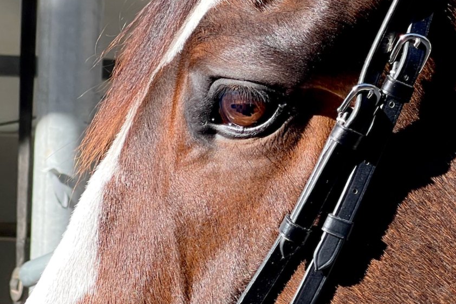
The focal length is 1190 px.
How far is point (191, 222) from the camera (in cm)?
68.5
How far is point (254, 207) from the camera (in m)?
0.686
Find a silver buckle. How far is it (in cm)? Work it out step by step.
Location: (401, 45)
Endpoints: (389, 71), (425, 37)
Size in pixels = √((425 − 389)² + (71 − 37)²) = 50 px
True size ≈ 2.9 cm
Distance from the camera = focal length × true size / size in pixels = 1190 × 2.9 / 50 = 69.0 cm
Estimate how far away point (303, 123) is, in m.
0.692
